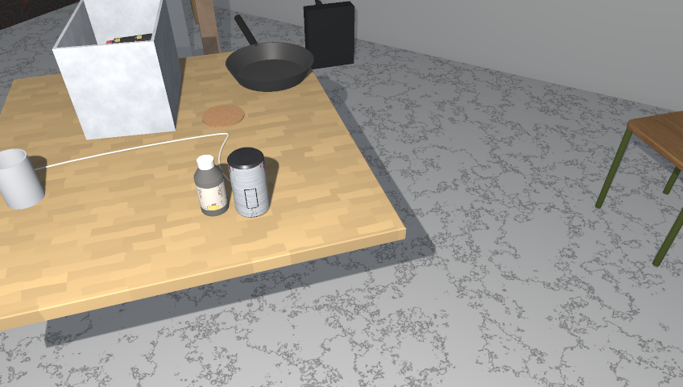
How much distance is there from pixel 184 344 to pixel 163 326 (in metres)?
0.126

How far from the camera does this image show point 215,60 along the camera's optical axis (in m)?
1.510

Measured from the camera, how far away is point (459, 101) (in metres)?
3.187

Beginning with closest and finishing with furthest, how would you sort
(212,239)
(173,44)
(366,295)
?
(212,239), (173,44), (366,295)

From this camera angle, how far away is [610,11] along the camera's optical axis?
297.4 cm

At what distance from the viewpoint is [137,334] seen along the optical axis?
74.26 inches

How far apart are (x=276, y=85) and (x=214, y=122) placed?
20.1 centimetres

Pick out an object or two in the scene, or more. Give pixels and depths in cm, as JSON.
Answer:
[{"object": "pan", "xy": [268, 64], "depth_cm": 147.9}, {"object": "mug", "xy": [18, 180], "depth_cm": 96.7}]

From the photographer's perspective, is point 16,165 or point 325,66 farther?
point 325,66

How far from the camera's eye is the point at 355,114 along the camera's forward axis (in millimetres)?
3080

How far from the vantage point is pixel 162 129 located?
120.6 cm

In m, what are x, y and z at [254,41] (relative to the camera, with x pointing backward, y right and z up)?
(-1.497, -0.252, 0.441)

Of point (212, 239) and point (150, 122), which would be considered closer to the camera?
point (212, 239)

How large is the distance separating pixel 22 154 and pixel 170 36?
48.9cm

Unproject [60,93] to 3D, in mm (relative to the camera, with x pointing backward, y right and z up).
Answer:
(-1356, -739, 262)

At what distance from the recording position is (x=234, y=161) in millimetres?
912

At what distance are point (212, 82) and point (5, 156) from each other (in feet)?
1.821

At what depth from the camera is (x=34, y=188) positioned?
3.277ft
